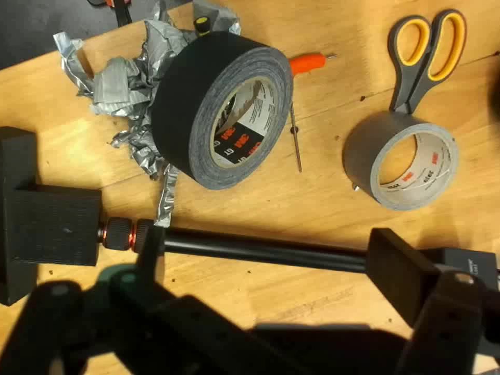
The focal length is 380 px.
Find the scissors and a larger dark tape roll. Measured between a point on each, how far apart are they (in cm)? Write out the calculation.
Scissors: pixel (415, 79), depth ≈ 39.5 cm
Larger dark tape roll: pixel (223, 97), depth ≈ 28.6 cm
Gap across the image ≈ 21.1 cm
Depth gap = 39.5 - 28.6 = 10.9 cm
Straight-line distance = √(gap across the image² + depth gap²) = √(21.1² + 10.9²) = 23.7 cm
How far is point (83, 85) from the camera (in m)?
0.32
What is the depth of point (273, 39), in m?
0.38
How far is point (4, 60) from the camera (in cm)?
106.6
